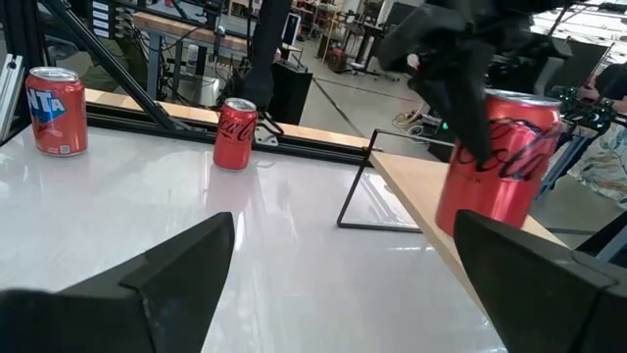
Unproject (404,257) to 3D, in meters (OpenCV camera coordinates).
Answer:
(0.151, 0.135, 0.518)

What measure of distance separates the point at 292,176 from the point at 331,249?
20.6 centimetres

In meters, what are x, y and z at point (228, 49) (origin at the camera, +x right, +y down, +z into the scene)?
(-0.472, -0.708, 1.802)

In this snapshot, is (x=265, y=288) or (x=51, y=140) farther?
(x=51, y=140)

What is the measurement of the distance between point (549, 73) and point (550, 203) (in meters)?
3.609

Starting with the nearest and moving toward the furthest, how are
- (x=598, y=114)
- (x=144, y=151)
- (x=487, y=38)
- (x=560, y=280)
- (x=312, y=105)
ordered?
(x=560, y=280) < (x=487, y=38) < (x=144, y=151) < (x=598, y=114) < (x=312, y=105)

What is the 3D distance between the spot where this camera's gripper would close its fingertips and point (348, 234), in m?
0.430

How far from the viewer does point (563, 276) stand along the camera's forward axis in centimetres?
6.5

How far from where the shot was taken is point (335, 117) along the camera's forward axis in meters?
3.566

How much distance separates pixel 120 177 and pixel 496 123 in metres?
0.503

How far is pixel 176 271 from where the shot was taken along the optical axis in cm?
7.3

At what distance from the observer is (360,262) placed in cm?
47.9

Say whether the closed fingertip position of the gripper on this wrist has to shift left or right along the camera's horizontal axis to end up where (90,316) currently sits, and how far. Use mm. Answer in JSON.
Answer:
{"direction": "left", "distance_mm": 45}

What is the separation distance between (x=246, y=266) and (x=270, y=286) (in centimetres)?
4.3

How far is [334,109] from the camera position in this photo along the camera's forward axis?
382.0cm

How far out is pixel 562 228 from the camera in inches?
107.05

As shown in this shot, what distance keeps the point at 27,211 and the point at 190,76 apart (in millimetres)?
2968

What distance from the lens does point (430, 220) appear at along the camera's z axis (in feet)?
1.140

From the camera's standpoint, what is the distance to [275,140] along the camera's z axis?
2.357 ft

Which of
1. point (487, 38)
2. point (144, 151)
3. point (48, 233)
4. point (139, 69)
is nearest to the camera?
point (487, 38)

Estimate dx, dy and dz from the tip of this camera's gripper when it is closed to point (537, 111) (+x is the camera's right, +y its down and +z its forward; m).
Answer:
(0.141, -0.061, 0.102)

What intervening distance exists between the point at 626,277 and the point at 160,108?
2.201 feet

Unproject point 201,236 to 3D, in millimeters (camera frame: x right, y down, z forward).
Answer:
(-30, 17, 85)

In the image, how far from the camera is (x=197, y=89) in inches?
113.59

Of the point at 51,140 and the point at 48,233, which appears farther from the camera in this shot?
the point at 51,140

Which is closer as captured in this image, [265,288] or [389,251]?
[265,288]

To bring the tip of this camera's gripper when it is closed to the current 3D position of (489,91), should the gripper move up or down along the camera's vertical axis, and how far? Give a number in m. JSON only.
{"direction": "up", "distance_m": 0.079}
